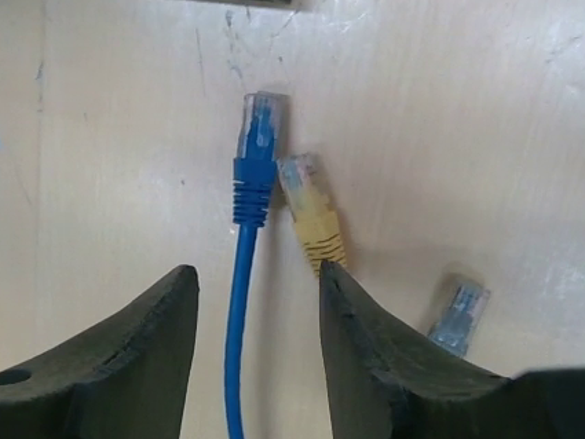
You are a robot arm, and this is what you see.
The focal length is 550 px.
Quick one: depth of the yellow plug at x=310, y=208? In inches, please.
7.2 inches.
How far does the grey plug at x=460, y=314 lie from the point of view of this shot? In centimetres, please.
17.9 centimetres.
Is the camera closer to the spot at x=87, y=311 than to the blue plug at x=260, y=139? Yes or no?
No.
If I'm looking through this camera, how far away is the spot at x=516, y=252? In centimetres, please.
17.7 centimetres.
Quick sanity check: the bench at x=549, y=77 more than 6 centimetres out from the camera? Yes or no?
Yes.
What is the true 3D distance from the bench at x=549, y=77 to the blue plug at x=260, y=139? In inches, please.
3.5 inches.
